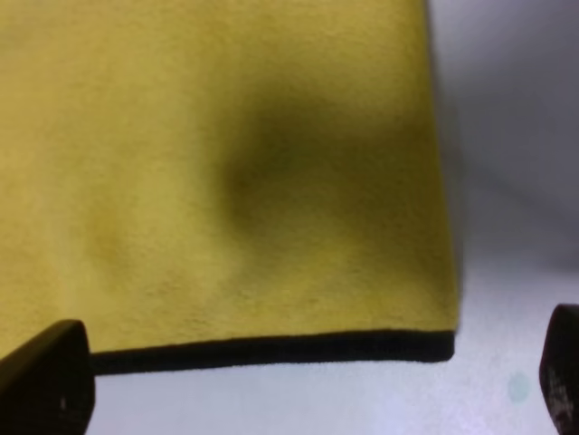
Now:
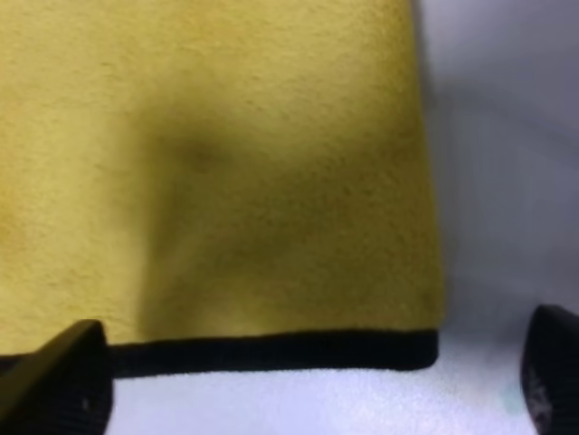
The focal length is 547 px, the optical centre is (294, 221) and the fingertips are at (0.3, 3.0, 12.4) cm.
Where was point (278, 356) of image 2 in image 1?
[328, 351]
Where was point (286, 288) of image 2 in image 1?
[329, 291]
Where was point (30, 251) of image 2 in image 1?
[132, 268]
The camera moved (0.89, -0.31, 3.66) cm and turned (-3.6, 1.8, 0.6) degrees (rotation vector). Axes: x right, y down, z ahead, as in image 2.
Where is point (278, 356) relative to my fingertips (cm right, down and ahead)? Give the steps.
Match in image 1: (328, 351)
Lens distortion: small
Corrected for the turn = (328, 351) rotated by (3.6, -1.8, -0.6) degrees = (312, 315)
Shift in y = 315 - 356 = -41 px
Pixels from centre = 315 - 221 = 94 px
Depth = (focal length × move down - pixels from centre × move ahead) / shift = (547 × (-0.31) - 94 × 3.66) / (-41) = (-169.57 - 344.04) / (-41) = -513.61 / (-41) = 12.5 cm
Right of the camera = (x - centre x) × depth / focal length = (278 - 294) × 12.5 / 547 = -0.4 cm
Down from the camera = (y - centre y) × depth / focal length = (356 - 221) × 12.5 / 547 = 3.1 cm
Offset = (right, down, depth) - fingertips = (-0.4, 3.1, 12.5) - (0.3, 3.0, 12.4) = (-0.7, 0.1, 0.1) cm
If I closed now, would that point be between the fingertips? yes
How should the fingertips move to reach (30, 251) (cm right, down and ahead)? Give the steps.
Match in image 1: (132, 268)
Lens distortion: small
Corrected for the turn = (132, 268) rotated by (3.6, -1.8, -0.6) degrees = (114, 236)
Shift in x = 114 - 30 = 84 px
Pixels from centre = 114 - 294 = -180 px
Depth = (focal length × move right - pixels from centre × move ahead) / shift = (547 × 0.89 - (-180) × 3.66) / 84 = (486.83 - (-658.8)) / 84 = 1145.63 / 84 = 13.6 cm
Right of the camera = (x - centre x) × depth / focal length = (30 - 294) × 13.6 / 547 = -6.6 cm
Down from the camera = (y - centre y) × depth / focal length = (251 - 221) × 13.6 / 547 = 0.7 cm
Offset = (right, down, depth) - fingertips = (-6.6, 0.7, 13.6) - (0.3, 3.0, 12.4) = (-6.9, -2.3, 1.2) cm
If I closed now, would that point be between the fingertips? no
